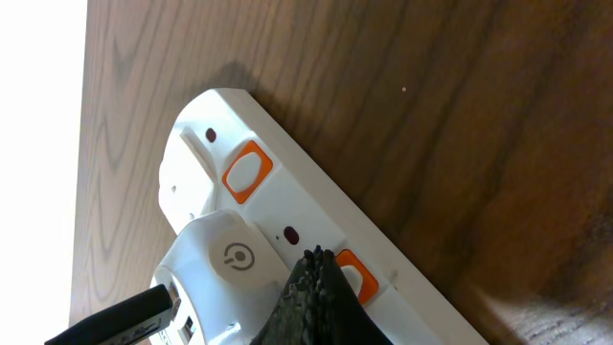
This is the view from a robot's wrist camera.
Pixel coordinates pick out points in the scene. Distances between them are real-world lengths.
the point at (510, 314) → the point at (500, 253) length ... 0.7 inches
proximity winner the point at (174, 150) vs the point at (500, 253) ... the point at (500, 253)
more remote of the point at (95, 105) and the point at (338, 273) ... the point at (95, 105)
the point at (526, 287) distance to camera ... 3.3 inches
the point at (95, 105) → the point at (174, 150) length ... 8.1 inches
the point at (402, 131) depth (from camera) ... 3.9 inches
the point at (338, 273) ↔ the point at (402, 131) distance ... 1.9 inches
